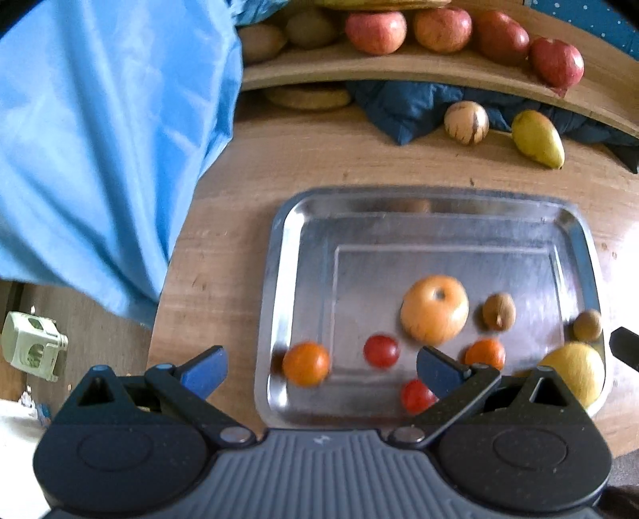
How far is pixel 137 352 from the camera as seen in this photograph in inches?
41.73

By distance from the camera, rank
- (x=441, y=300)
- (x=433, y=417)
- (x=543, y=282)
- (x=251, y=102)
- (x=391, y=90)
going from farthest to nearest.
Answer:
(x=251, y=102) > (x=391, y=90) > (x=543, y=282) > (x=441, y=300) > (x=433, y=417)

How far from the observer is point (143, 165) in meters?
0.225

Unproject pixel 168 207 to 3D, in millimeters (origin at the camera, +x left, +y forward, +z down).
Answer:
(152, 258, -70)

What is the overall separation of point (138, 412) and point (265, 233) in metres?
0.216

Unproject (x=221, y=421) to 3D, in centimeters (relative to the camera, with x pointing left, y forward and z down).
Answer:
(2.5, 6.5, 3.6)

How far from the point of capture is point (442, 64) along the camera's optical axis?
0.745 feet

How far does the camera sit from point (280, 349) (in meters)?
0.217

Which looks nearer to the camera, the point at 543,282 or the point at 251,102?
the point at 543,282

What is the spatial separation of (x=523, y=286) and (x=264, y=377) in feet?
0.724

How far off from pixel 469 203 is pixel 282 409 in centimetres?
22.8

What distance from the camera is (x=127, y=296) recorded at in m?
0.297

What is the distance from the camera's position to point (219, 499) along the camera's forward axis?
0.040 m

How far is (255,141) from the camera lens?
31.0 centimetres

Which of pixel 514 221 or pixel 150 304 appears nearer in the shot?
pixel 514 221

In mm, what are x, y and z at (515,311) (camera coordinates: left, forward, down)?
(-144, 186, 24)

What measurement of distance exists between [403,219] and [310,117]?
0.578 feet

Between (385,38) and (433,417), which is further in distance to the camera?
(385,38)

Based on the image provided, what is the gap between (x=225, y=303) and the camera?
245 mm

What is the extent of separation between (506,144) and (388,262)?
206 millimetres

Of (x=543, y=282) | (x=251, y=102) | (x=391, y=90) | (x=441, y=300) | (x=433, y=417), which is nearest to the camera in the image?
(x=433, y=417)

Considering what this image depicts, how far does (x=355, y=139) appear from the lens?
0.942 feet

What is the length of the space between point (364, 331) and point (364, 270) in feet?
0.162
